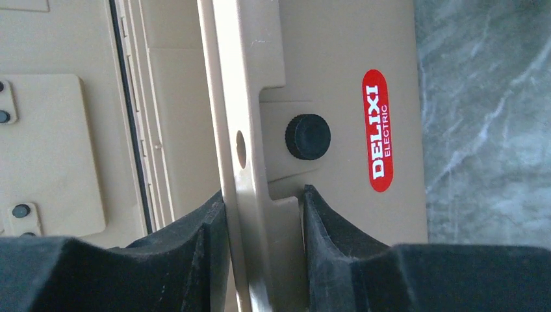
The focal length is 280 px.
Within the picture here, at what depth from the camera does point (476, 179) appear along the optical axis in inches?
7.81

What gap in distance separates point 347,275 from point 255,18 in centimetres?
9.4

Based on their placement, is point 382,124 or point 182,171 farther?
point 182,171

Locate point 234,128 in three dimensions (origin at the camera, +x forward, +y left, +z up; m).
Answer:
(0.109, 0.018, 0.010)

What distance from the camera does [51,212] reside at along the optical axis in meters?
0.29

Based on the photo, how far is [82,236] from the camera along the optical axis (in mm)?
307

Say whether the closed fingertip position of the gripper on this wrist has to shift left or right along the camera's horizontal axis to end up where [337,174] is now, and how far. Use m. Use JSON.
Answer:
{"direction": "right", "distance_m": 0.038}

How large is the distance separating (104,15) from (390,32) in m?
0.30

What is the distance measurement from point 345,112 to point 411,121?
0.08m

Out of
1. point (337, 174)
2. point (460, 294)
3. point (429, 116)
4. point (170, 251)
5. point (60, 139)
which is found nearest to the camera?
point (460, 294)

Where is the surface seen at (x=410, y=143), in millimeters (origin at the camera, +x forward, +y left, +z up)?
(213, -99, 9)

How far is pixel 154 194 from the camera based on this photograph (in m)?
0.31

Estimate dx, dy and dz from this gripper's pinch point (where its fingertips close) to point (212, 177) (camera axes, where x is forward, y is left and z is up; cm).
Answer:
(18.2, 7.4, -0.8)

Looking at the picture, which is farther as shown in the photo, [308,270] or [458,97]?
[458,97]

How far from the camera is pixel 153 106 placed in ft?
0.98

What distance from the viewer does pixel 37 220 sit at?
0.29 meters

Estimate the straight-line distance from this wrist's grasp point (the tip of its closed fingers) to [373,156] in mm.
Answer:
75

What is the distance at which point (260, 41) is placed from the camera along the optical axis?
4.24 inches

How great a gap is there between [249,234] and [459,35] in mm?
195

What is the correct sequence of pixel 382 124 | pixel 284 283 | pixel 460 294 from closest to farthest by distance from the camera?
pixel 460 294, pixel 284 283, pixel 382 124

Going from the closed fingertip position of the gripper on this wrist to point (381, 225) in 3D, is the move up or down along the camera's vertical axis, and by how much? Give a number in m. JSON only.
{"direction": "down", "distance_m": 0.028}

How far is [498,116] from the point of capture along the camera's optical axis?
7.17 inches

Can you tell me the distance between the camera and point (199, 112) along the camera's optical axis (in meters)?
0.32

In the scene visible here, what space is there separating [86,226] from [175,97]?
173mm

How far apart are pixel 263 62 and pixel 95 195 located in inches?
11.61

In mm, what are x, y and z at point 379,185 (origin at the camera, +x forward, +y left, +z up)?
(185, -65, -20)

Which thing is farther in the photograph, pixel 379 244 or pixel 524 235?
pixel 524 235
